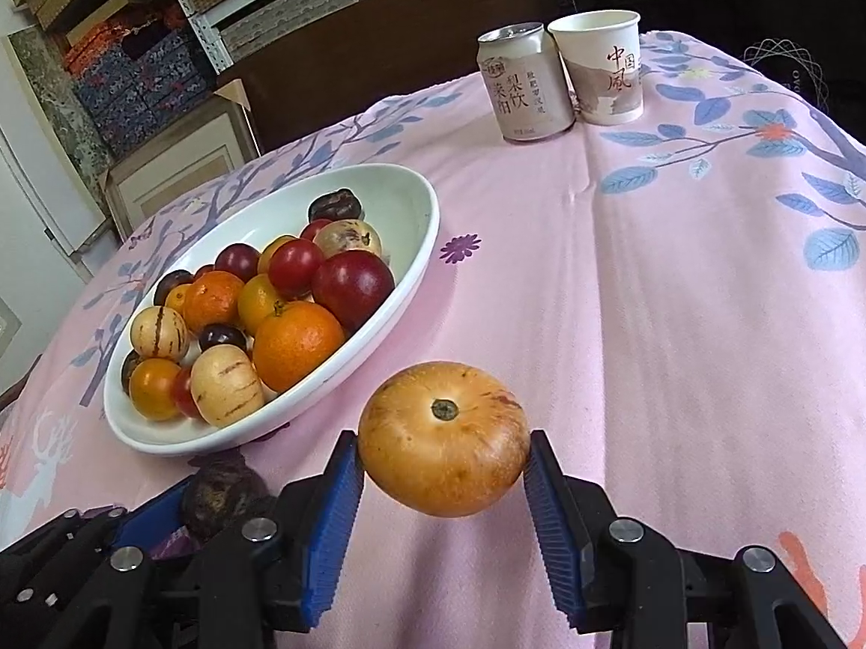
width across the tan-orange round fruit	4 cm
